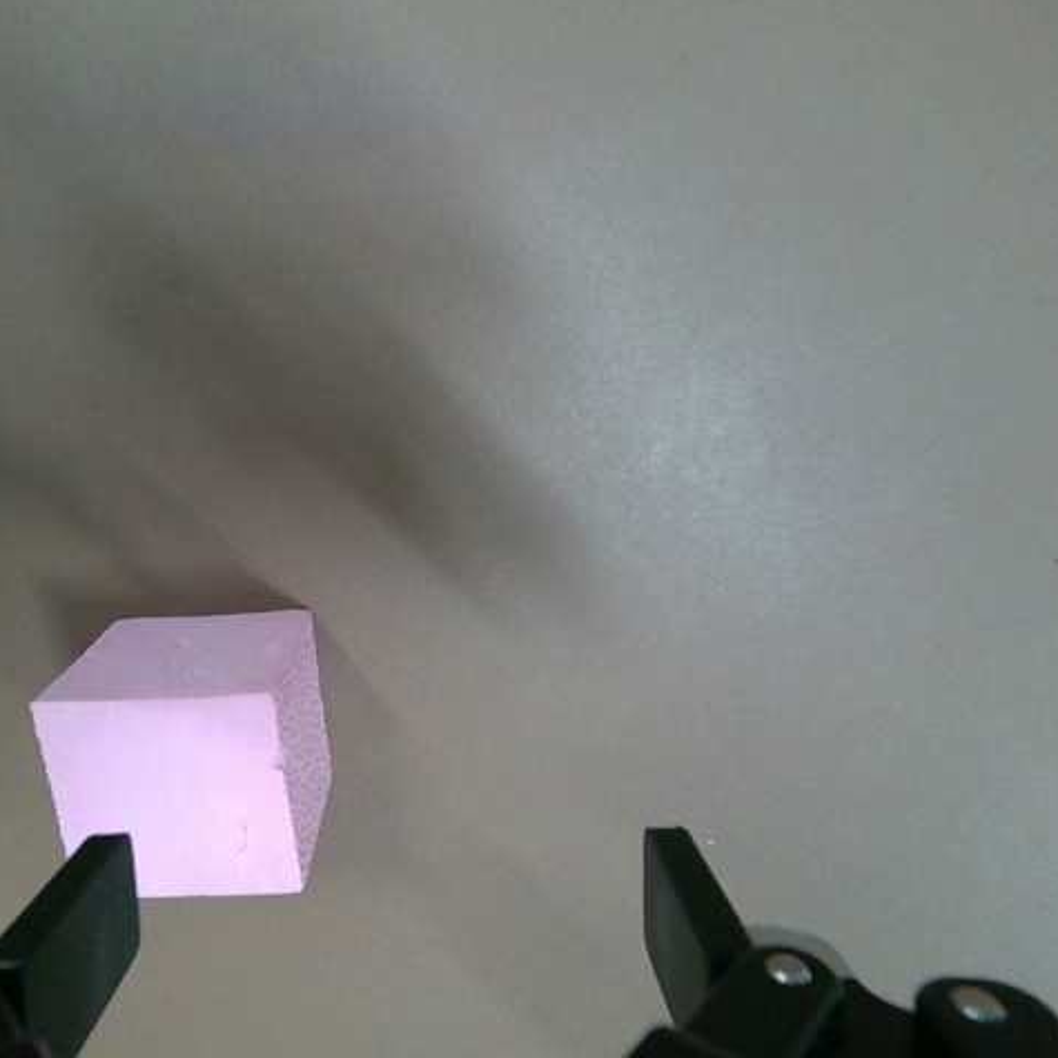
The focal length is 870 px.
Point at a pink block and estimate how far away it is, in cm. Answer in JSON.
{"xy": [183, 740], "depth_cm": 22.0}
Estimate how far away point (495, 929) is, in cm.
29.8
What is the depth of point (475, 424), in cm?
25.4
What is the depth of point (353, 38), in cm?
22.7
